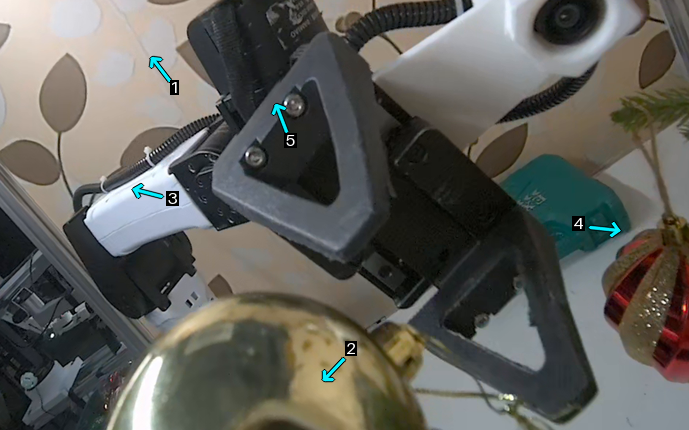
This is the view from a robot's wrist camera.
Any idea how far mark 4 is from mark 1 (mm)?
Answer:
Estimated: 704mm.
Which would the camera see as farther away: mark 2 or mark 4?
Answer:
It's mark 4.
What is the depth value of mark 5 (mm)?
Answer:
It's about 178mm away.
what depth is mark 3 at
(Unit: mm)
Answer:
It's about 331mm away.
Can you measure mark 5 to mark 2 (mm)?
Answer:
It comes to 117mm.
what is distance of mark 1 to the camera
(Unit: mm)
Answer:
The depth is 715mm.
